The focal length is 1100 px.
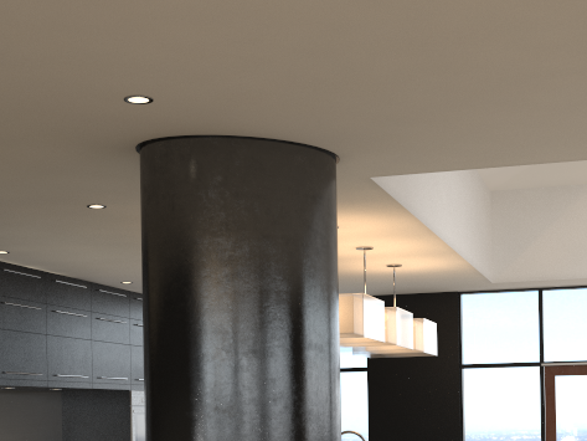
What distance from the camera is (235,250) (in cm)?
448

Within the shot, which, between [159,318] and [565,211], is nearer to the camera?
[159,318]

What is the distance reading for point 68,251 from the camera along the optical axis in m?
7.53

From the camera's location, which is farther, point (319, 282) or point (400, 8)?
point (319, 282)

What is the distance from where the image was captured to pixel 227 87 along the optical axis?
12.8 feet

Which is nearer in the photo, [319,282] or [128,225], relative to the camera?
[319,282]

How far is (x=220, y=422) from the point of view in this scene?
4.35 metres

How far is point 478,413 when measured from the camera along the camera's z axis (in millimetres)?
10195

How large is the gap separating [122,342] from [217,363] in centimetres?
533

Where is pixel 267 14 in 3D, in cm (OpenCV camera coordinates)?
(-7, -57, 323)

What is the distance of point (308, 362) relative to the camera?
4.56 metres

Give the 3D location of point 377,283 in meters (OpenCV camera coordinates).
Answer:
(0.74, 0.55, 9.65)

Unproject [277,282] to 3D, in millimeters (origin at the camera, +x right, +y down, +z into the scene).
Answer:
(-66, 255, 4527)

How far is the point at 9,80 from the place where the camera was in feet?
12.5

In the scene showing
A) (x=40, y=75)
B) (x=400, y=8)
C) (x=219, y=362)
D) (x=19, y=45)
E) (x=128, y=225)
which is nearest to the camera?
(x=400, y=8)

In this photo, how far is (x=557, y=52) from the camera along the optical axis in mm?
3592

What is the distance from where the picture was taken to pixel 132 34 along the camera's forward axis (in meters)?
3.38

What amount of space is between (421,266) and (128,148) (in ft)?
13.9

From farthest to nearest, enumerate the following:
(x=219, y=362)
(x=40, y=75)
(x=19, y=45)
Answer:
(x=219, y=362) → (x=40, y=75) → (x=19, y=45)

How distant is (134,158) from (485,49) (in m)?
1.90

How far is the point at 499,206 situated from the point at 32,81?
661 cm

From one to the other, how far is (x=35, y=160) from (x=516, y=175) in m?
5.58

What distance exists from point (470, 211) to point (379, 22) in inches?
215
